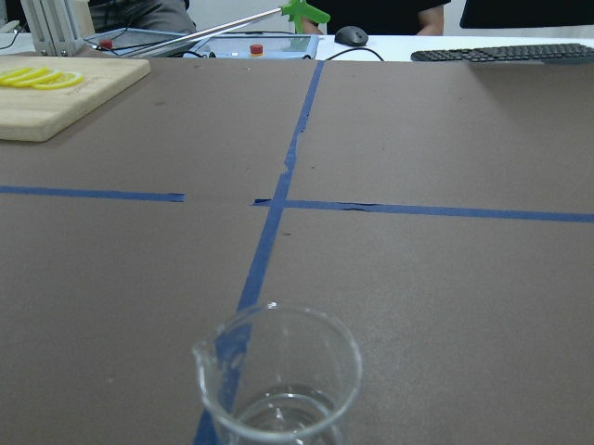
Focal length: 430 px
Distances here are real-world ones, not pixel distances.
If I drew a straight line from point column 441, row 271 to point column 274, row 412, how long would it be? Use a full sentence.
The 3D distance between point column 441, row 271 and point column 274, row 412 comes to 12.9 centimetres.
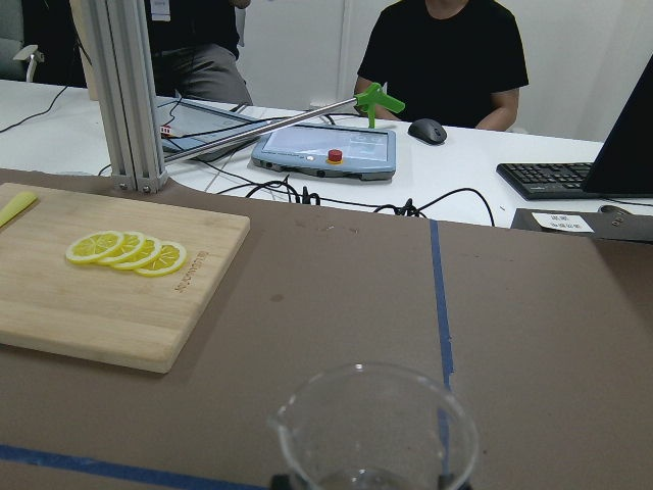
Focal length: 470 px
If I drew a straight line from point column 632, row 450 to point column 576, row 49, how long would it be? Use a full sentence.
The 3D distance between point column 632, row 450 and point column 576, row 49 comes to 238.1 centimetres.
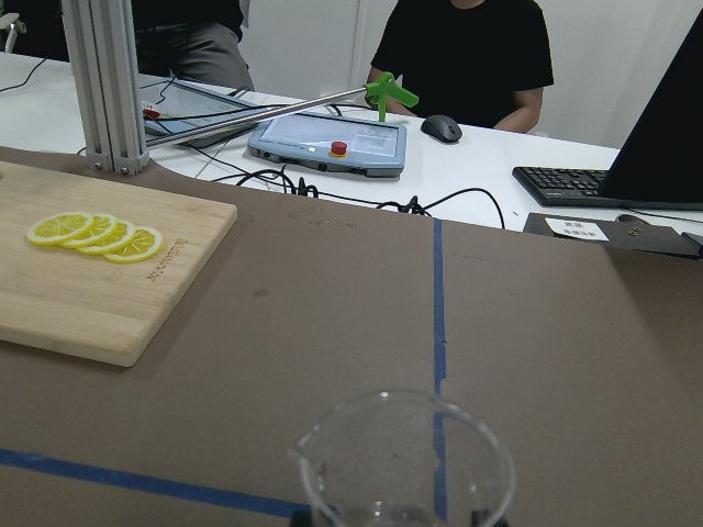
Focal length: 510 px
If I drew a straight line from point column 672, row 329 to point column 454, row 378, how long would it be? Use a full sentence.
The 3D distance between point column 672, row 329 and point column 454, row 378 comes to 25.5 centimetres.
